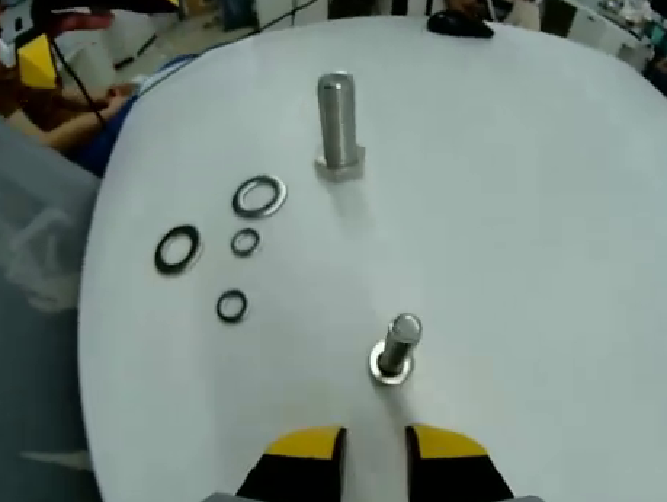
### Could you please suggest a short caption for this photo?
Metal hardware on a white table

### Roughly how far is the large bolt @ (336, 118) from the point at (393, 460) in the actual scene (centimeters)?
It comes to 16.8 cm.

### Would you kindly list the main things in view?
Two bolts, several rings, a white table, gripper tips

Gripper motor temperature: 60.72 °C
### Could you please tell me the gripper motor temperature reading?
60.72 °C

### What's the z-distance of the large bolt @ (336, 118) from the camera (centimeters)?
Roughly 15.6 cm from the viewpoint.

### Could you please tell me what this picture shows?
Two upright metal bolts and several ring-shaped washers sit on a white table, with black and yellow gripper tips at the bottom edge.

